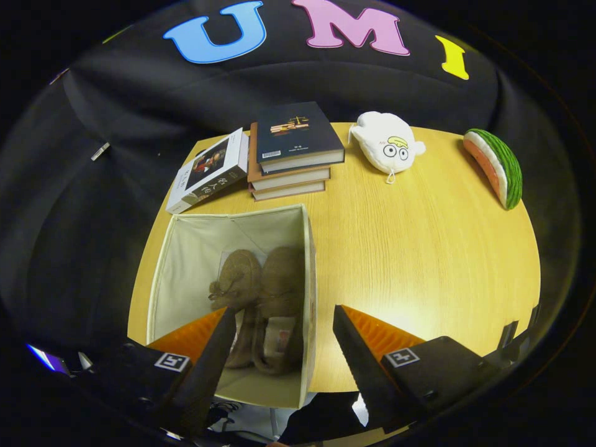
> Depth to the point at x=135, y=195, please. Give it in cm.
75.5 centimeters
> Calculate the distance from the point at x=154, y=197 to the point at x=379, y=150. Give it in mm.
1006 millimeters
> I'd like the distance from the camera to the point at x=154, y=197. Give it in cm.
84.1 centimeters
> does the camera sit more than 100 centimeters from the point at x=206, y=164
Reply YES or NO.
NO
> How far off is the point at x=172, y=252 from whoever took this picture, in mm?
251 millimeters
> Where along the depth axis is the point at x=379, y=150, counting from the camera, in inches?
16.1 inches
